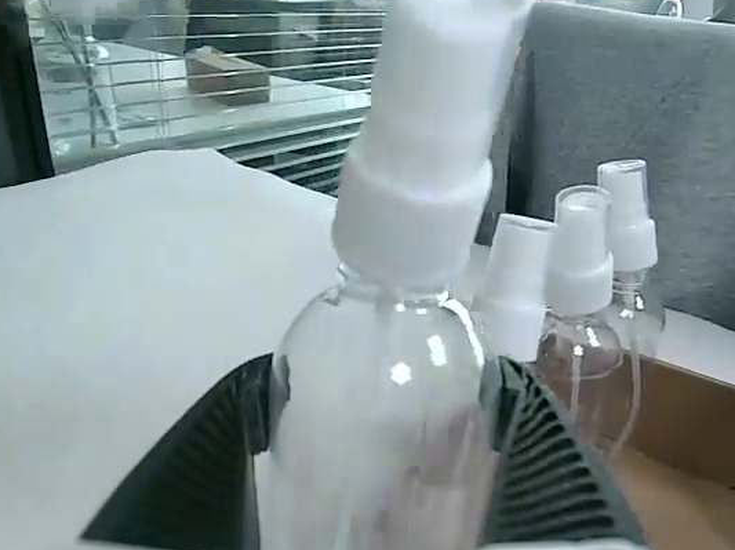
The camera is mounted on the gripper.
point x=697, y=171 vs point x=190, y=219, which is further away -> point x=190, y=219
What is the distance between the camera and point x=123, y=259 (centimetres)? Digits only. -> 47.7
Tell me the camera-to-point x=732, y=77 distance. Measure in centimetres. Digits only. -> 41.5
